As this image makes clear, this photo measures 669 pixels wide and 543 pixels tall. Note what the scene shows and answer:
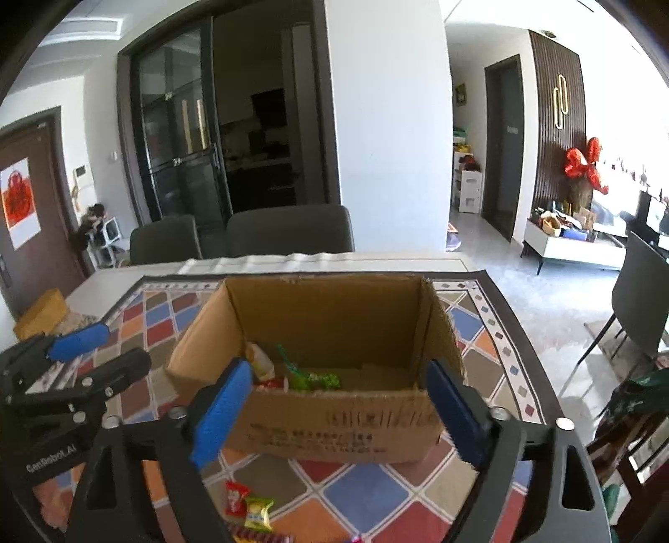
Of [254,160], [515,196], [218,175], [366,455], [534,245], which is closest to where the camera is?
[366,455]

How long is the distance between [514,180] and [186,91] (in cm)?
326.5

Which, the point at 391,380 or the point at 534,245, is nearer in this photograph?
the point at 391,380

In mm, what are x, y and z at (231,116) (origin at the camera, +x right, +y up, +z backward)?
(-1444, 2311, -2690)

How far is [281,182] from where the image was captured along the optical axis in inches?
123.83

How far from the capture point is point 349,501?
7.71 inches

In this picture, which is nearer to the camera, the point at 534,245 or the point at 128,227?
the point at 128,227

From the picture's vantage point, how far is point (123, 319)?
0.474m

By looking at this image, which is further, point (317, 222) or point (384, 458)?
point (317, 222)

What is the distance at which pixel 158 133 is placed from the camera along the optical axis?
1.229 meters

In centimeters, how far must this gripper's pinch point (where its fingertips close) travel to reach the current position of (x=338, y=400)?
3.8

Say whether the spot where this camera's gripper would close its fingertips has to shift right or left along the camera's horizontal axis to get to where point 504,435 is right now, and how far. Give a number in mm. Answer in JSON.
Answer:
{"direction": "right", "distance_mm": 47}

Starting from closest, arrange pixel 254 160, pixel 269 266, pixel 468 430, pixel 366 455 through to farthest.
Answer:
1. pixel 468 430
2. pixel 366 455
3. pixel 269 266
4. pixel 254 160

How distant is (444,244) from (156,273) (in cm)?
142.5

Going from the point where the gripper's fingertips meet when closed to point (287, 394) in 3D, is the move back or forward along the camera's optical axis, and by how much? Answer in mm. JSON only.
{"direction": "forward", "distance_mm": 21}

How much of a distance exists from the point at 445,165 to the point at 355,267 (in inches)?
38.22

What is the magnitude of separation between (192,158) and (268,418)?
5.764 ft

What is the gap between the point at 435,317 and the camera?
0.230 meters

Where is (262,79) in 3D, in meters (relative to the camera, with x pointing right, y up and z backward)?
(-0.969, 2.667, -2.384)

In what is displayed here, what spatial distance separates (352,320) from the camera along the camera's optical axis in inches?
11.64

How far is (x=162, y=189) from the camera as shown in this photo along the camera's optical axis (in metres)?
1.478

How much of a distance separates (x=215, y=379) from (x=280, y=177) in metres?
3.317

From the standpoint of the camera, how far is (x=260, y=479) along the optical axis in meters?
0.217

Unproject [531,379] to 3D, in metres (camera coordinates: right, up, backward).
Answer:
(0.283, -0.135, -0.282)

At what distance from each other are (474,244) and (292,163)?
1.904 m

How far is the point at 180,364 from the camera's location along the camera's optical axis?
18.7 cm

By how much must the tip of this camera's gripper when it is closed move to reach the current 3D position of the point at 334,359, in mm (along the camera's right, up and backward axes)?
(-6, -59, -204)
